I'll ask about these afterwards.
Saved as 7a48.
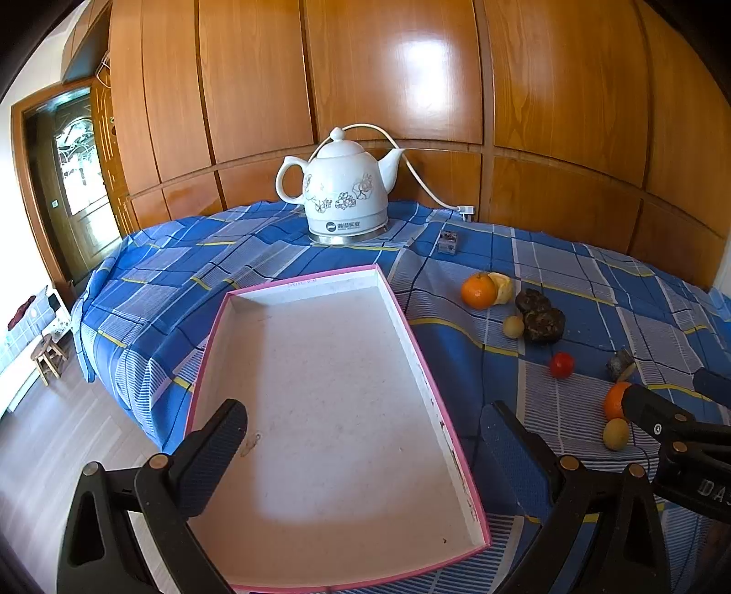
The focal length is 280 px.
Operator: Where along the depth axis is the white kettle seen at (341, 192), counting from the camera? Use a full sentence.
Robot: The range from the camera to the white kettle seen at (341, 192) is 410 millimeters.
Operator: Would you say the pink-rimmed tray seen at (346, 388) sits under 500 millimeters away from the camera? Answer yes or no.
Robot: yes
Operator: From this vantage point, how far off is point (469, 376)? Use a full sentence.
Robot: The depth of point (469, 376) is 211 millimeters.
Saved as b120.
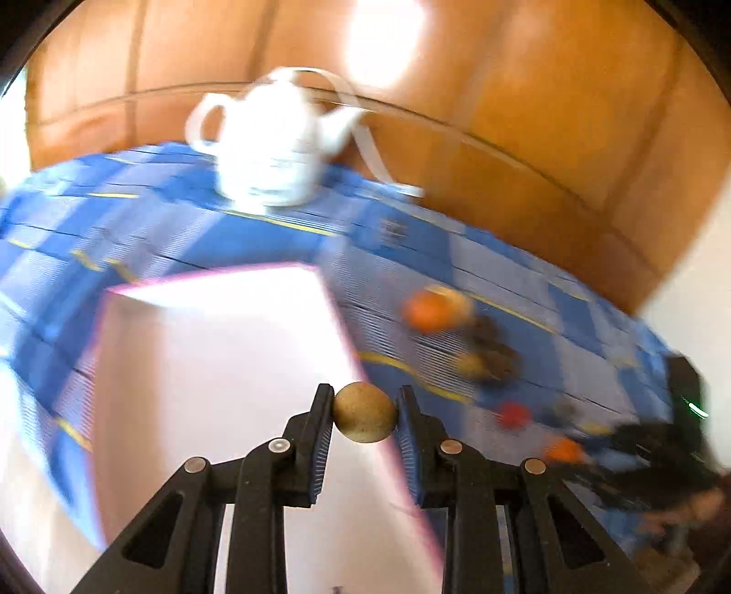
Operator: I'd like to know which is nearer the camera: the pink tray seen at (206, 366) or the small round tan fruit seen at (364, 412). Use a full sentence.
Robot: Of the pink tray seen at (206, 366) and the small round tan fruit seen at (364, 412), nearest the camera position is the small round tan fruit.
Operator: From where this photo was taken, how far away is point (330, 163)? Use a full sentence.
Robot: Measured from the camera, point (330, 163) is 480 millimeters away.
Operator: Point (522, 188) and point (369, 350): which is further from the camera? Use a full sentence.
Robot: Comparing point (369, 350) and point (522, 188), the more distant object is point (522, 188).
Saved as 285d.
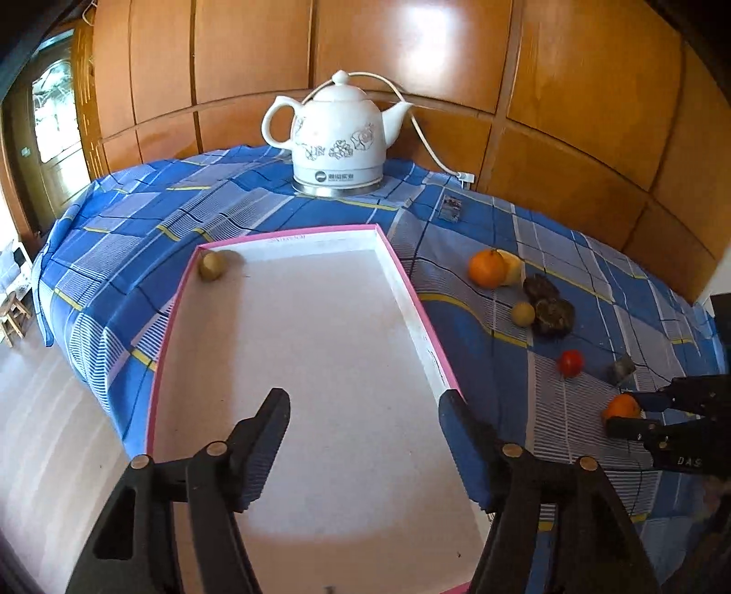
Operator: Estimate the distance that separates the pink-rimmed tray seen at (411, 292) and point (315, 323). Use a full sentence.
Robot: A straight line from the pink-rimmed tray seen at (411, 292) to point (315, 323) would be 78 millimeters long.
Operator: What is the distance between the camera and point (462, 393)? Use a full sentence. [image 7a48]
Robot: The estimated depth of point (462, 393) from the camera is 199 millimeters.
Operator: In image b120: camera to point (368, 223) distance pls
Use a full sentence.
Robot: The estimated depth of point (368, 223) from the camera is 377 millimeters.
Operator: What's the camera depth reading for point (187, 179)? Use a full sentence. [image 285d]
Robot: From the lens, point (187, 179) is about 474 millimeters away.
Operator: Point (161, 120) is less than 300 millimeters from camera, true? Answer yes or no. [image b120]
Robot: no
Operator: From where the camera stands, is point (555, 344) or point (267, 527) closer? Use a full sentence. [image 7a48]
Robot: Comparing how far point (555, 344) and point (267, 527) are from the camera, the nearer is point (267, 527).
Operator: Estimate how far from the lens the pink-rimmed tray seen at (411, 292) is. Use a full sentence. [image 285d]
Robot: The distance from the camera to the pink-rimmed tray seen at (411, 292) is 209 millimeters.
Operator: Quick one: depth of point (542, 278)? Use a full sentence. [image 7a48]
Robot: Looking through the camera, point (542, 278) is about 349 millimeters away.
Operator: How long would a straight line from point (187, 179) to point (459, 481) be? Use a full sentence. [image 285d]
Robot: The direct distance between point (187, 179) and point (459, 481) works out to 689 millimeters.
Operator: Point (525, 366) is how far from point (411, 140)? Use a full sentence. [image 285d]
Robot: The direct distance between point (411, 140) and point (525, 366) works out to 478 millimeters.
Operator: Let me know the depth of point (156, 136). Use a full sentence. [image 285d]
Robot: The camera sees point (156, 136) at a depth of 594 millimeters.
